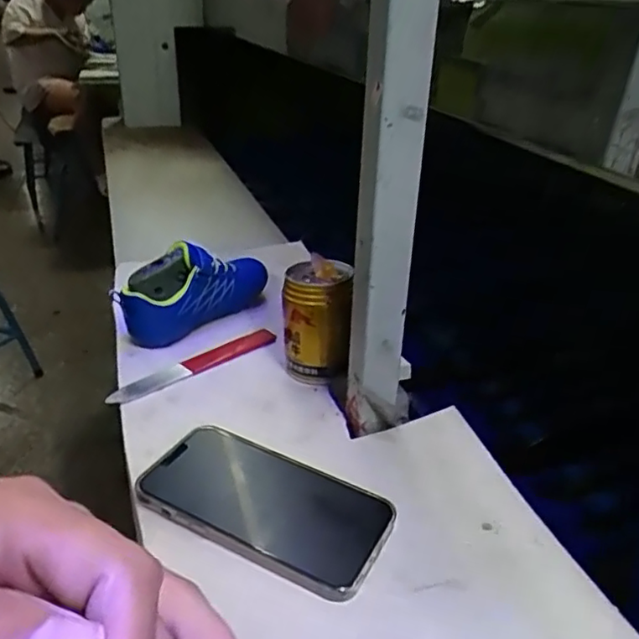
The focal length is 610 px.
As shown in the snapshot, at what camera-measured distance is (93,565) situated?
16.3cm

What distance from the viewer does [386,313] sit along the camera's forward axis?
1.398 feet

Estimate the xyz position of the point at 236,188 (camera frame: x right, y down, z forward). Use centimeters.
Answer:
(-14.6, -23.0, 107.6)

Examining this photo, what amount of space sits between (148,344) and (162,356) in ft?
0.07

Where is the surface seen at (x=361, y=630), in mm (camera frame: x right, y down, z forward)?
(23, 172, 340)

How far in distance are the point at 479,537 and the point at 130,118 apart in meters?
1.44

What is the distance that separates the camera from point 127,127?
1.54m

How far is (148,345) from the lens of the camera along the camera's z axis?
1.898 feet

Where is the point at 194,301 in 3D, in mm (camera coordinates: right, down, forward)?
(-120, -17, 590)

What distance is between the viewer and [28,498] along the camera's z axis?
0.588ft

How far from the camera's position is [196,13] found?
144.4 centimetres

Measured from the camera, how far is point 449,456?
45.5 centimetres

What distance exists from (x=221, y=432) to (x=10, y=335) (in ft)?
5.08

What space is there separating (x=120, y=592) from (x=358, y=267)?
30.3cm

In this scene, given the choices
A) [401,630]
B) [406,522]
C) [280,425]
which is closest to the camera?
[401,630]

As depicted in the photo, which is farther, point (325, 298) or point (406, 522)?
point (325, 298)

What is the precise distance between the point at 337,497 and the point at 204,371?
184 millimetres

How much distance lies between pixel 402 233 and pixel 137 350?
29.2 centimetres

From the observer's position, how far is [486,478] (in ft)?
1.42

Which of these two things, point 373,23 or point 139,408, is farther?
point 139,408

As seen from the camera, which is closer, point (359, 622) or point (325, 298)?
point (359, 622)

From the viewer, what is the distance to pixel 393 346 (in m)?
0.44

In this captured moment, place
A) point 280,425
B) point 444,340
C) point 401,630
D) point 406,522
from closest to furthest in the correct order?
1. point 401,630
2. point 406,522
3. point 280,425
4. point 444,340
